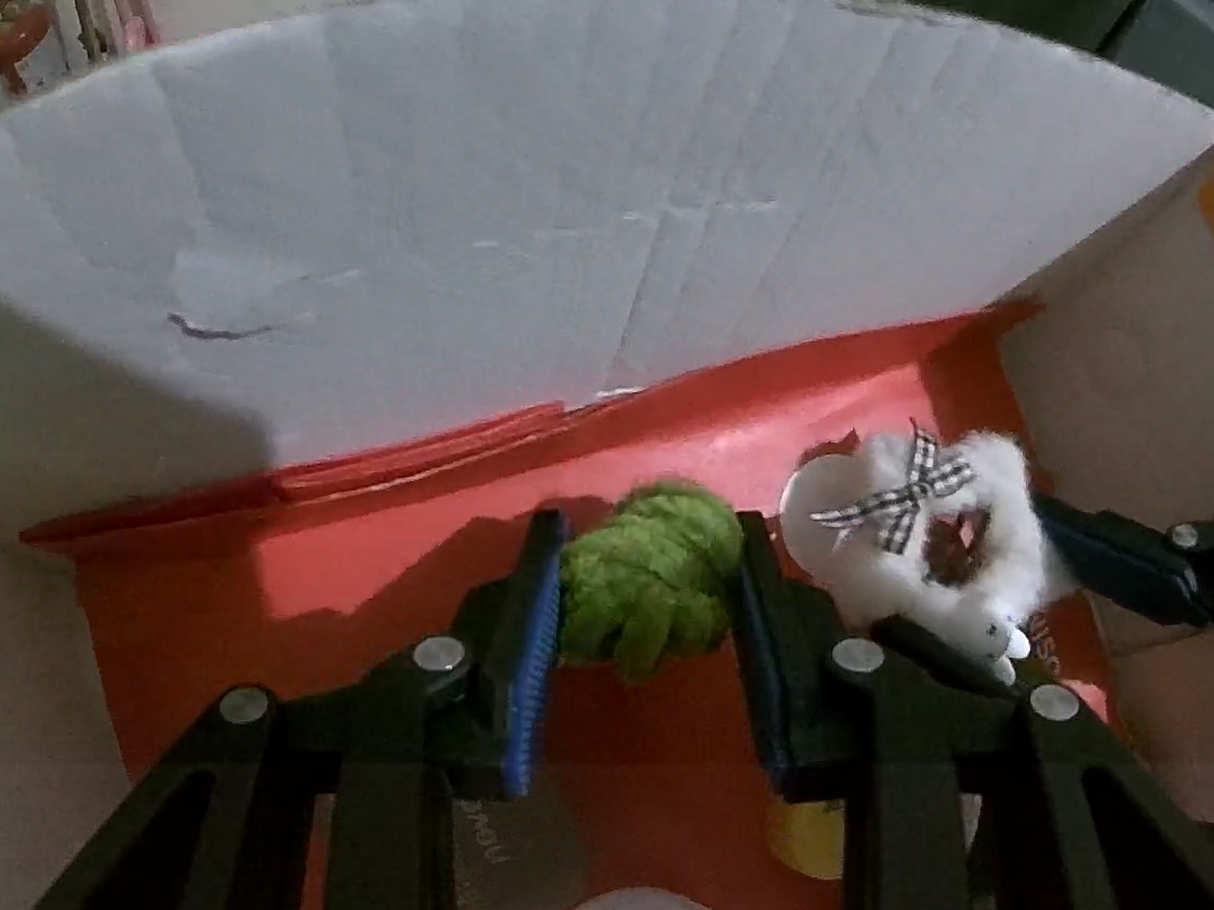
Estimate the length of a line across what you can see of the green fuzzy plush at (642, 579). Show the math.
True size ~ 2.7 cm
Opposite edges: (562, 566), (725, 593)
Size in pixels = sqrt((725 - 562)**2 + (593 - 566)**2) = 165 px
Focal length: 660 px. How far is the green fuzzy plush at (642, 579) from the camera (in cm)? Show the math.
Distance from the camera = focal length * true size / size in pixels = 660 * 2.7 / 165 = 10.8 cm
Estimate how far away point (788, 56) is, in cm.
6.7
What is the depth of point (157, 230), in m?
0.052
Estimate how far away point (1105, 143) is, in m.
0.100
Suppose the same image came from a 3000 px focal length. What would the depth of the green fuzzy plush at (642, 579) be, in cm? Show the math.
Distance from the camera = focal length * true size / size in pixels = 3000 * 2.7 / 165 = 49.1 cm
